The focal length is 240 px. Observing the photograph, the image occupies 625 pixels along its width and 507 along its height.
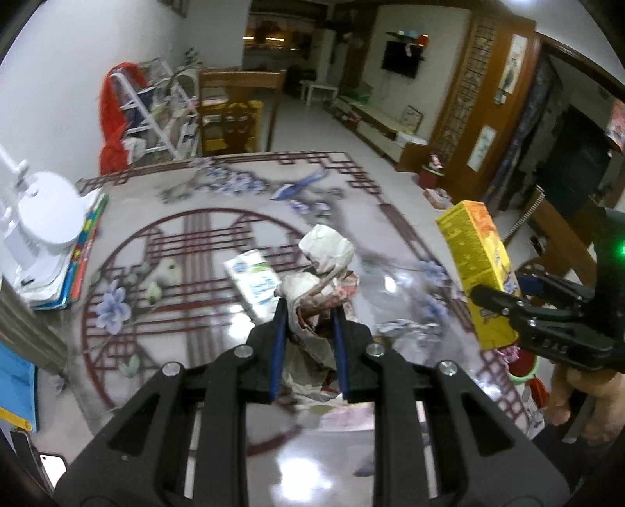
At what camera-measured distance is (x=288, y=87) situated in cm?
437.9

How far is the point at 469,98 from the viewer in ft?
5.52

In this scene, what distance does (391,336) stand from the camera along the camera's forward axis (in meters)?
0.33

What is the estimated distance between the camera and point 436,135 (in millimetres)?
2227

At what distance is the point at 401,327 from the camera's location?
0.34 meters

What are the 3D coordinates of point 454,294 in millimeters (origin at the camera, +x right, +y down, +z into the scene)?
(280, 96, 402)

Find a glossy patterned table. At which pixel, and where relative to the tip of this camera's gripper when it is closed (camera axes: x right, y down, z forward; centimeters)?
(219, 233), offset (-16.5, -5.5, 28.3)

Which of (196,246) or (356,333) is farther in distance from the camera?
(196,246)

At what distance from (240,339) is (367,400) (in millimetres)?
264

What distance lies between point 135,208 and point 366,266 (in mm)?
497

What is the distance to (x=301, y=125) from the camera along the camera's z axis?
9.954 ft

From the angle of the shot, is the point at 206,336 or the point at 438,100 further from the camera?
the point at 438,100

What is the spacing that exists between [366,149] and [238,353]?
3095 mm

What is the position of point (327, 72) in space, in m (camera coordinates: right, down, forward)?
(0.353, -3.536, 3.996)

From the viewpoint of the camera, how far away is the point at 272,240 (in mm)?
425

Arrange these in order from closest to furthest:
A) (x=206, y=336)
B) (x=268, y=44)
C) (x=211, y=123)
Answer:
(x=206, y=336), (x=211, y=123), (x=268, y=44)

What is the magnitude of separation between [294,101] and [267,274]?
4686 mm

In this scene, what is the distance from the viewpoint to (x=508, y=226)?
2.26 meters
